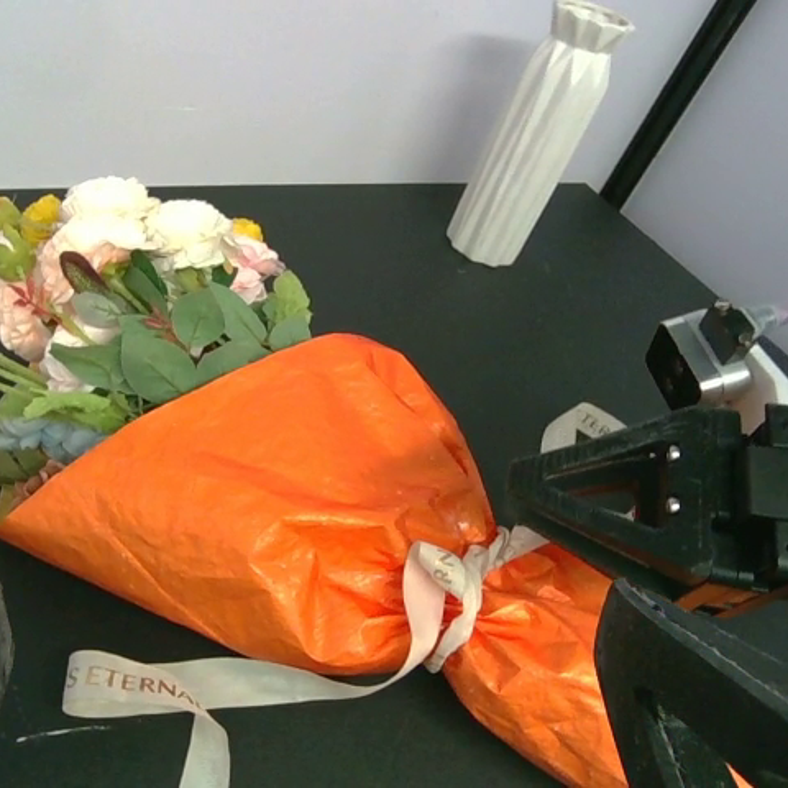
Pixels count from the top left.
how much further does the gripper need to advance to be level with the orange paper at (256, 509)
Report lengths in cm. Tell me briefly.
18.8 centimeters forward.
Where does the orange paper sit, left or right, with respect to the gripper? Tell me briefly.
Going by the photo, left.
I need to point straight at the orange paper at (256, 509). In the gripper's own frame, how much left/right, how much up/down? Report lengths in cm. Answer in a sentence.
It's 2.5 centimeters left and 11.3 centimeters down.
